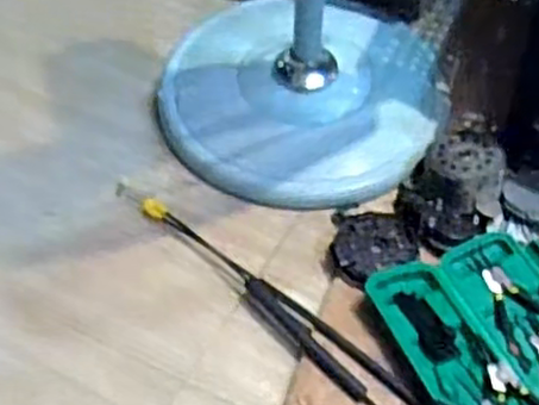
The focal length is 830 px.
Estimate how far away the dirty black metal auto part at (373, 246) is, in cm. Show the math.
Edge pixels: (327, 251), (419, 251)
Actual size: about 11.5 cm
Size in the image = 419 - 327 = 92 px
Distance = focal length * actual size / size in the image = 830 * 11.5 / 92 = 103.8 cm
